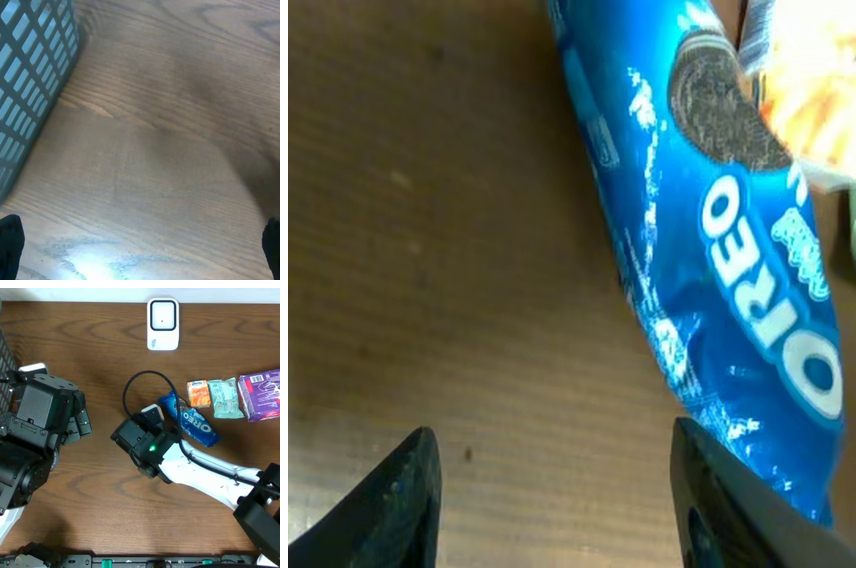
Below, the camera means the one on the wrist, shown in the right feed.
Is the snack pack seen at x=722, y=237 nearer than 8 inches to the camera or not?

Yes.

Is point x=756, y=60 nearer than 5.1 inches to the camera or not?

No.

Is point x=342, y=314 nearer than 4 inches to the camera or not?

No.

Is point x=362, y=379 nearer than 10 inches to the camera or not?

Yes.

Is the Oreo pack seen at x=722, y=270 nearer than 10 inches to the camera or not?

Yes.

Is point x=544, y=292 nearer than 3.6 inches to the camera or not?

No.

